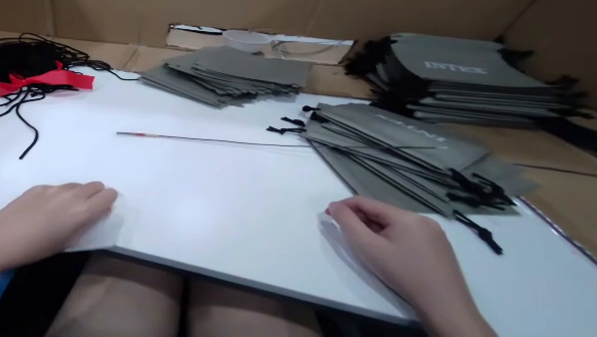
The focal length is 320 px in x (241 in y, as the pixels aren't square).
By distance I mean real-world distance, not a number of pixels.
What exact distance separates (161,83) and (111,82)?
0.306 ft

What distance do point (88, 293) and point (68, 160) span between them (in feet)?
0.66

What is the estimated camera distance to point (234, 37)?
71.4cm

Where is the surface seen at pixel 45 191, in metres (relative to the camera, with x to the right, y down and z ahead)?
(-0.203, 0.042, 0.240)

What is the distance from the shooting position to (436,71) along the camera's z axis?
69.1cm

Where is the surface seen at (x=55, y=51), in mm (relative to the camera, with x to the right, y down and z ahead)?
(-453, -296, 495)

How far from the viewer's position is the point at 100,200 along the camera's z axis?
0.880 feet

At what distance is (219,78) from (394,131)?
26.5 centimetres

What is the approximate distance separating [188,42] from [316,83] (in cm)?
30.2

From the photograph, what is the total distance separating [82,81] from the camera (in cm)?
44.1

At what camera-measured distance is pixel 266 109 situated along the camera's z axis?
1.878ft

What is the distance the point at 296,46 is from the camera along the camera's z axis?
0.90 metres

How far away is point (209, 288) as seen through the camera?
45.3cm

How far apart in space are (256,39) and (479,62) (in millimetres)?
385

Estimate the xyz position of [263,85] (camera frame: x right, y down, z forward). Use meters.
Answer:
(-0.039, -0.182, 0.579)

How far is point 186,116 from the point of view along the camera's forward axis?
48.0cm

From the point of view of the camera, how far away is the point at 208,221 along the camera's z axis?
14.21 inches
